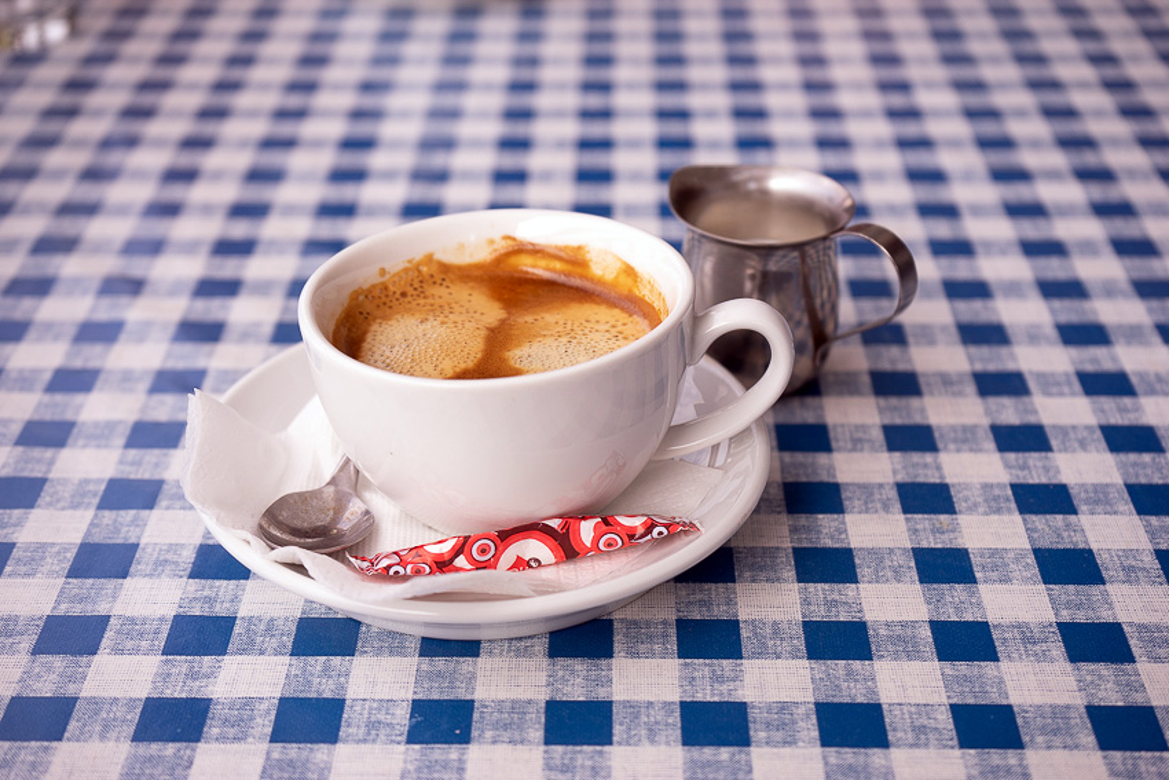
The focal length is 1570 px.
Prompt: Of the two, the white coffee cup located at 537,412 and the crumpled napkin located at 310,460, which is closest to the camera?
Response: white coffee cup

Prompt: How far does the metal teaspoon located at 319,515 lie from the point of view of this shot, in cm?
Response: 42.9

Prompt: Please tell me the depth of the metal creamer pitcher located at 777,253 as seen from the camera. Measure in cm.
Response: 48.4

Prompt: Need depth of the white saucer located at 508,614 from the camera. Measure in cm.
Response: 38.7

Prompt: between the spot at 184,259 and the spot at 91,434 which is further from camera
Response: spot at 184,259

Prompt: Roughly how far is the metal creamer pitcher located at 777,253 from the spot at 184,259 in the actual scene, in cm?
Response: 23.8

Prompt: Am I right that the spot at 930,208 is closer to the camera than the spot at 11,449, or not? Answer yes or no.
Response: no

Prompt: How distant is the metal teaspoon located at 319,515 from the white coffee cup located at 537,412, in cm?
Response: 7.8

